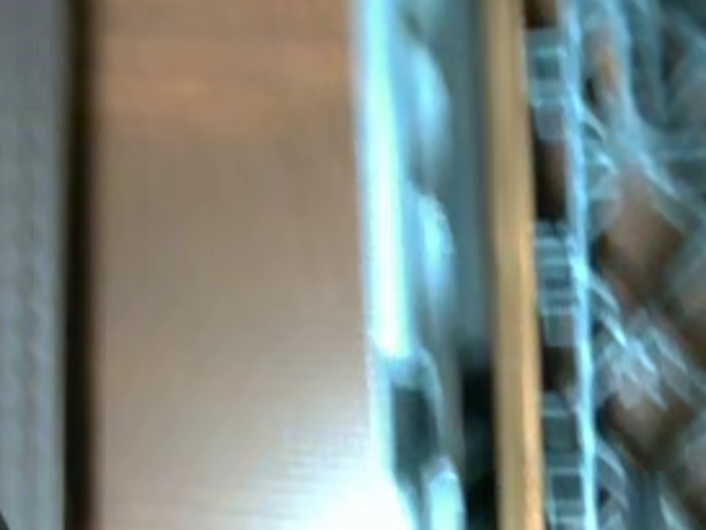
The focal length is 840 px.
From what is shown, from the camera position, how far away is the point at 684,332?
255 mm

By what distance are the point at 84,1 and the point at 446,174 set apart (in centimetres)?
18.9

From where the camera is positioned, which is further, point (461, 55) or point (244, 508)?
point (244, 508)

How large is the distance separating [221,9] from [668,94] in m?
0.165

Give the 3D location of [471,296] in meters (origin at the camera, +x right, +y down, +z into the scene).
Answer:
(0.035, 0.009, 0.239)

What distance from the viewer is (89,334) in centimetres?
33.8

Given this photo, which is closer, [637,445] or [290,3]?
[637,445]

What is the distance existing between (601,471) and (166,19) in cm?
22.6

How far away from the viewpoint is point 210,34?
31.8 cm

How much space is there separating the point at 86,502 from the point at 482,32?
0.234m

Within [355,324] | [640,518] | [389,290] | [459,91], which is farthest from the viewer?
[355,324]

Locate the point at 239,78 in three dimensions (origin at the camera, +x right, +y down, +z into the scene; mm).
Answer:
(-41, -69, 315)

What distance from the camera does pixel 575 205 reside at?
0.859ft

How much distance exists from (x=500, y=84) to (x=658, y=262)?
0.075 m

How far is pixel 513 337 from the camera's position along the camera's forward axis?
0.259 metres

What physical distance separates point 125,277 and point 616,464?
0.637 feet

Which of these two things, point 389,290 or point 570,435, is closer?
point 389,290

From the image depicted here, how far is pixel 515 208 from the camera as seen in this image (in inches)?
10.16

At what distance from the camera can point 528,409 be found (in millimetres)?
261

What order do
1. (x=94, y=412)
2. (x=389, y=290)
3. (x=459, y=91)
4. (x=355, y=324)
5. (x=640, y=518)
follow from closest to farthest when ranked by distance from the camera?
(x=389, y=290) < (x=459, y=91) < (x=640, y=518) < (x=355, y=324) < (x=94, y=412)

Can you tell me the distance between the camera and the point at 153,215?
12.88 inches

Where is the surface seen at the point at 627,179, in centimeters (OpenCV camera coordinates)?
(8.6, -2.7, 25.7)

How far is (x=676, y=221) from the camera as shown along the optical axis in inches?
9.99
